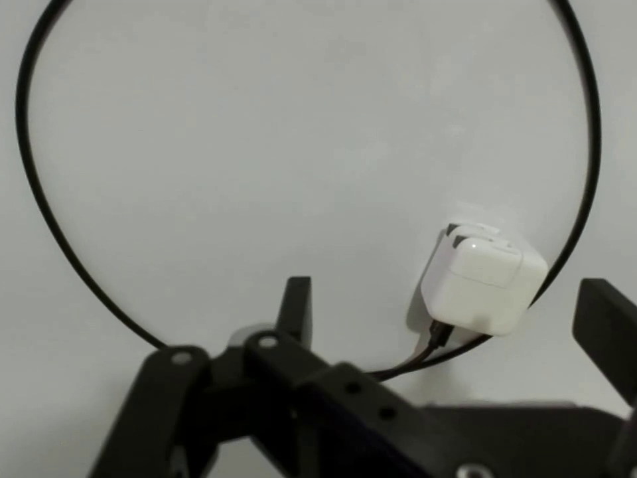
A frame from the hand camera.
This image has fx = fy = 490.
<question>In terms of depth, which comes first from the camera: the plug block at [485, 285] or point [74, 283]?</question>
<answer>plug block at [485, 285]</answer>
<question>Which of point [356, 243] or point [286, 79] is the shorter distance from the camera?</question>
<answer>point [286, 79]</answer>
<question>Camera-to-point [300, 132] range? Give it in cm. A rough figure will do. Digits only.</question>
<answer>22</answer>
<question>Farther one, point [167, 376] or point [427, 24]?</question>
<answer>point [427, 24]</answer>
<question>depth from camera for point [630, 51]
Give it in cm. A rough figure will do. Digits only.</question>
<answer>20</answer>
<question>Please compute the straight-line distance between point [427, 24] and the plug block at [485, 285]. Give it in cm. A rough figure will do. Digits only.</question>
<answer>12</answer>
